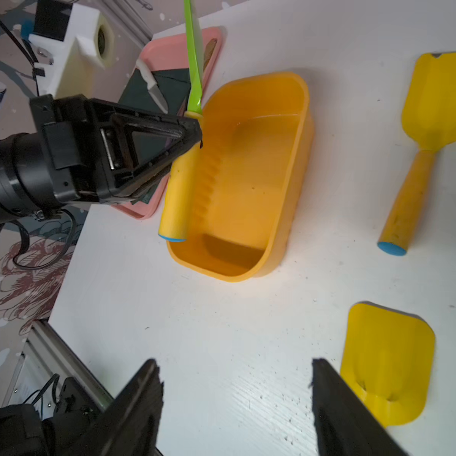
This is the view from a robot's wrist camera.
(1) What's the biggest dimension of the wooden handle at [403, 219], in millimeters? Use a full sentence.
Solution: In real life, the wooden handle at [403, 219] is about 107 millimeters long.
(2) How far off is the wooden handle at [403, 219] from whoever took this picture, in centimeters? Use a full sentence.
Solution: In this image, the depth of the wooden handle at [403, 219] is roughly 23.7 centimeters.
